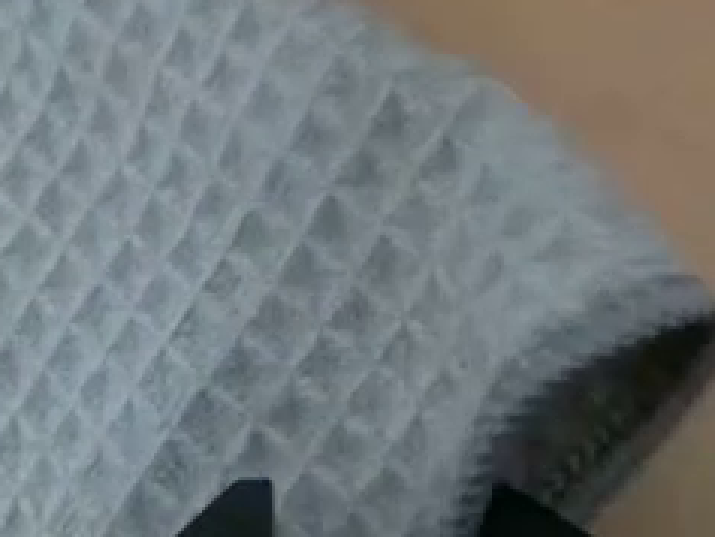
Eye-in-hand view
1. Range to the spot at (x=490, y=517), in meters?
Roughly 0.093 meters.
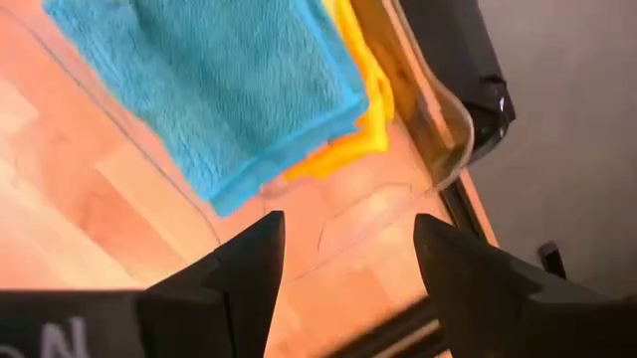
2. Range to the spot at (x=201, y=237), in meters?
Roughly 0.291 meters.
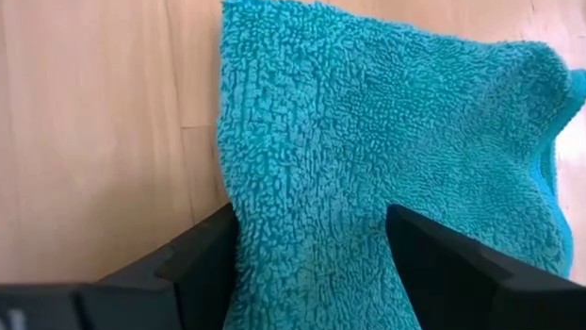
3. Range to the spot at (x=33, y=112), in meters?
Roughly 0.082 meters.
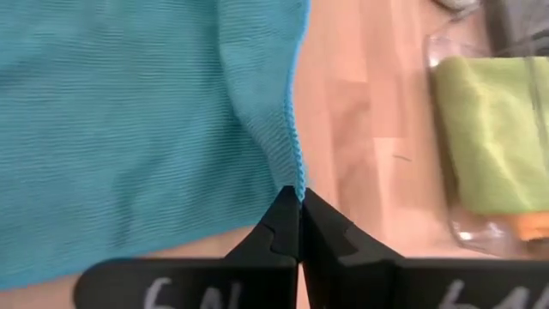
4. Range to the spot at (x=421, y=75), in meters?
Roughly 0.283 meters.
